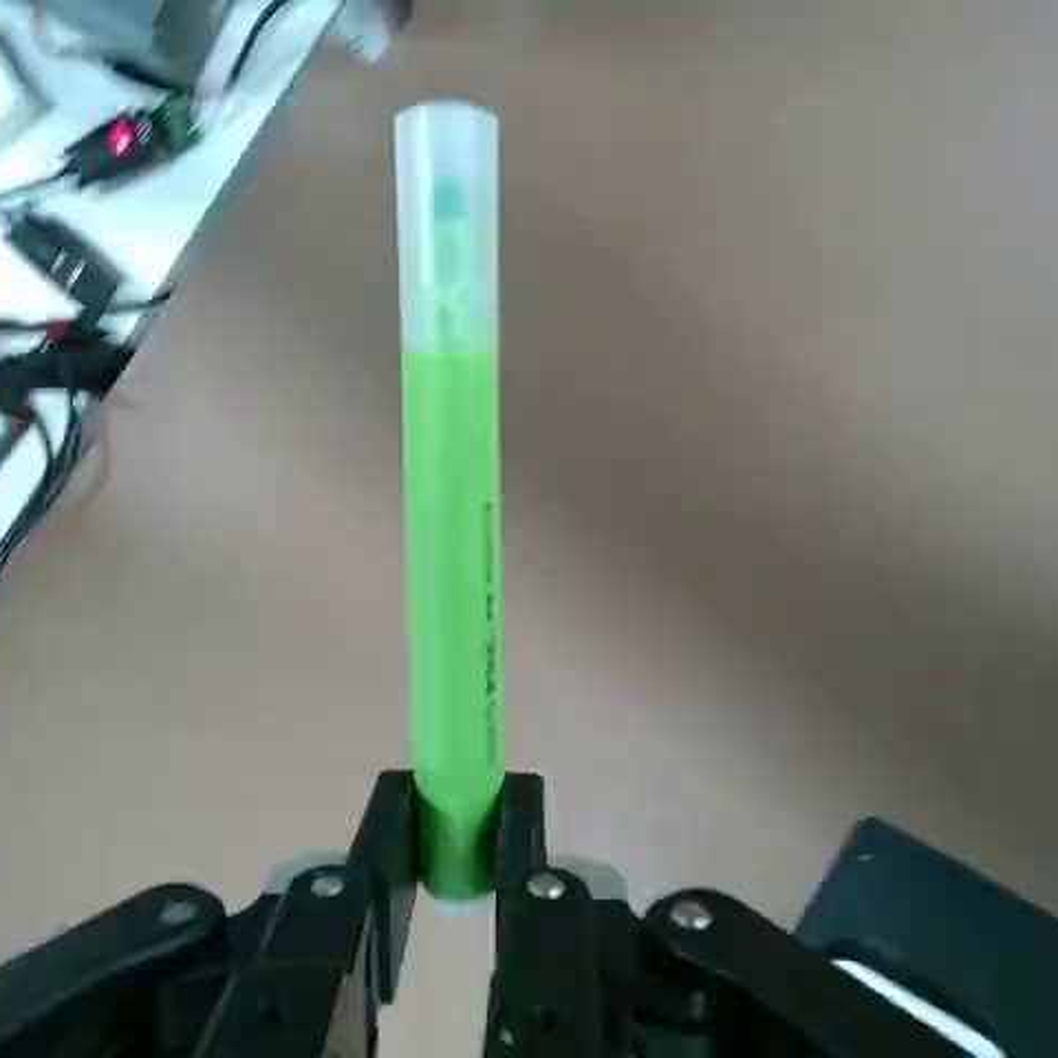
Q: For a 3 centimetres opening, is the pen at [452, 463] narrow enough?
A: yes
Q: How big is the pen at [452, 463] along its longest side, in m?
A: 0.125 metres
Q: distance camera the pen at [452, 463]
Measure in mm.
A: 133 millimetres
